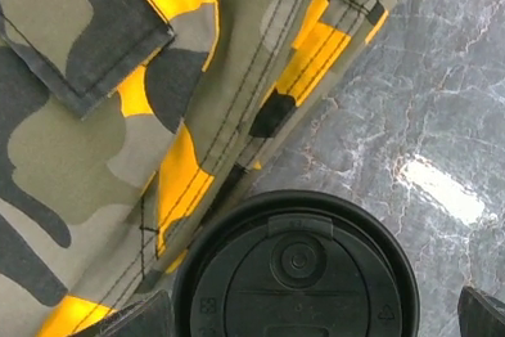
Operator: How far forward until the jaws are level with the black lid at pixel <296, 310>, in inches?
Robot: 0.3 inches.
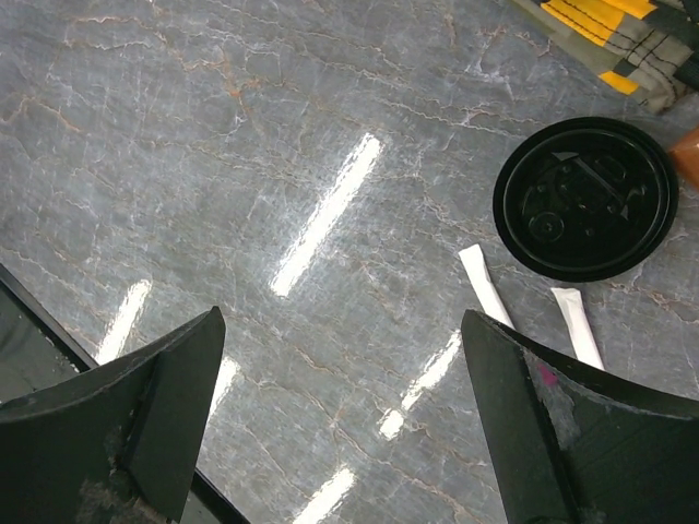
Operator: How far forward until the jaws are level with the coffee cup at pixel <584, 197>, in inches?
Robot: 4.2 inches.
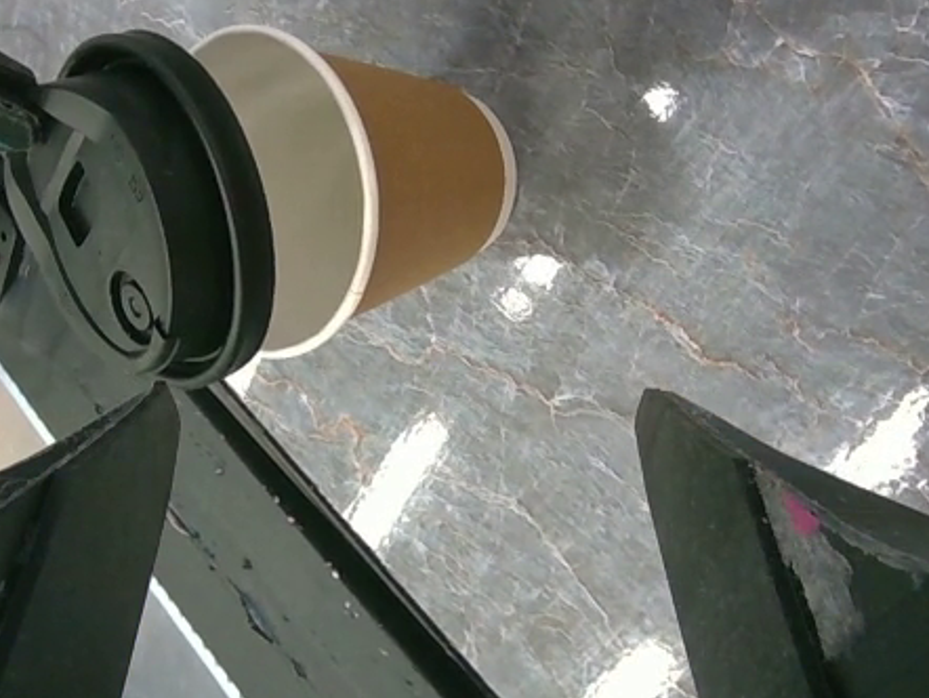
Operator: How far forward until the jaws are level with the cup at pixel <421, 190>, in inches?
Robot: 3.2 inches.
